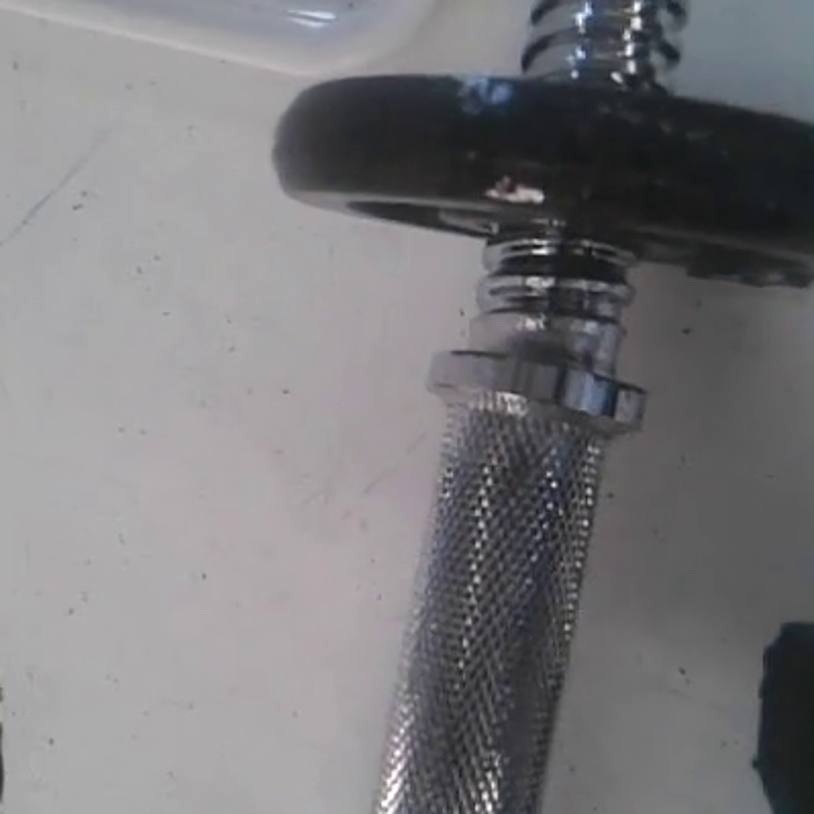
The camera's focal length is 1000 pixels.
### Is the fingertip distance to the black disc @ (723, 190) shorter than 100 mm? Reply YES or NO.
YES

